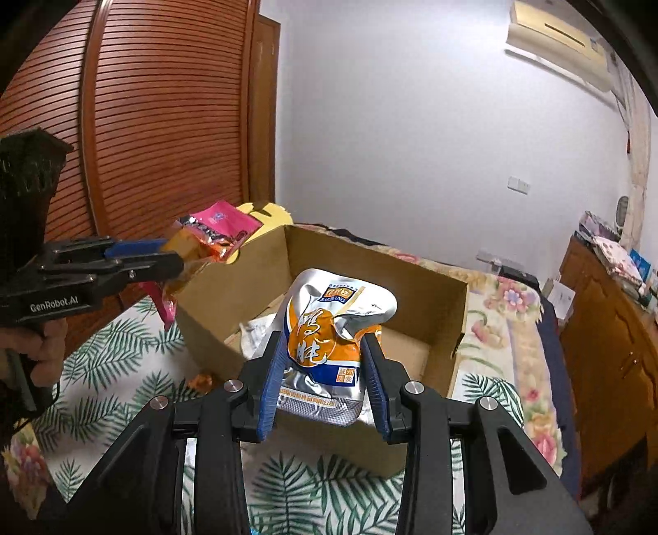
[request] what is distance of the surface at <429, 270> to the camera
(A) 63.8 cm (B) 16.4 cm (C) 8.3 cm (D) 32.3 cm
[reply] (D)
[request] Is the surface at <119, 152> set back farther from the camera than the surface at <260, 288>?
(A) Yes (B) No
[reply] (A)
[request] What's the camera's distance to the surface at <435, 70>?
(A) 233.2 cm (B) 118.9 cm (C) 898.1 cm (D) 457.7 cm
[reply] (B)
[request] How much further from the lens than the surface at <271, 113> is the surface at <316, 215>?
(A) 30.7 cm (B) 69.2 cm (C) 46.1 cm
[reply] (C)
